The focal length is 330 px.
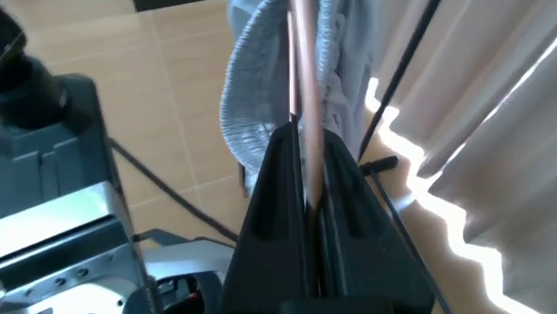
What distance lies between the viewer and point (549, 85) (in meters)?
0.65

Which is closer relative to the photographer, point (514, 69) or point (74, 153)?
point (74, 153)

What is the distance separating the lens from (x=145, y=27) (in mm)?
1590

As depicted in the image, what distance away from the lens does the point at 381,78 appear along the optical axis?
1.14m

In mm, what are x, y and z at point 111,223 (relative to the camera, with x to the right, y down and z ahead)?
(-205, 81, 408)

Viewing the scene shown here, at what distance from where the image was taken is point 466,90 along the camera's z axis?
0.83m

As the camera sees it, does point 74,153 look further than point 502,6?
No

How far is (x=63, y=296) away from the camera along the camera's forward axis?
1.245 feet

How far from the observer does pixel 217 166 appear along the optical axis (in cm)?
122.4

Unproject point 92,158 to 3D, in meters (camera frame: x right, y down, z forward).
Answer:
(-0.250, 0.002, 0.446)

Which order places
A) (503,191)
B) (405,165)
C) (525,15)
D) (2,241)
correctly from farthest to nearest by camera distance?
1. (405,165)
2. (503,191)
3. (525,15)
4. (2,241)

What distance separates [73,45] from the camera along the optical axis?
153.9cm

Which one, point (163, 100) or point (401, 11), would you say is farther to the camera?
point (163, 100)

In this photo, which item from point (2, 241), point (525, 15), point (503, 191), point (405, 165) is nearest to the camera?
point (2, 241)

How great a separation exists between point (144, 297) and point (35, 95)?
29.1 cm

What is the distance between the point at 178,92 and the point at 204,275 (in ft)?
2.78

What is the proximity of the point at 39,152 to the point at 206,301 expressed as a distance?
499mm

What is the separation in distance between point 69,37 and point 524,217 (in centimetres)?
192.3

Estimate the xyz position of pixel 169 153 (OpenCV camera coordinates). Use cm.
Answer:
(-41.1, -1.3, 125.4)

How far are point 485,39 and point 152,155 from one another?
1098mm

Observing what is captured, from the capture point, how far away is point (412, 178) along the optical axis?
1.19m

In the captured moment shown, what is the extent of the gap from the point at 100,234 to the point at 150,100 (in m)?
1.07

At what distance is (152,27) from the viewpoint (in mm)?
1590
